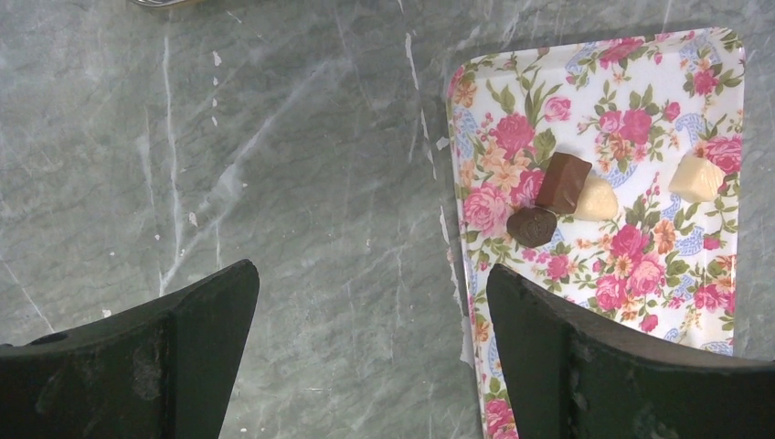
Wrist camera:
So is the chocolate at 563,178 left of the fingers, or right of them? right
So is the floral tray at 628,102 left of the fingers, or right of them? right
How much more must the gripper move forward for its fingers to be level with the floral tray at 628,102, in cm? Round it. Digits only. 14
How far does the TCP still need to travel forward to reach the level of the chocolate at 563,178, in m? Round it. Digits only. 0.09
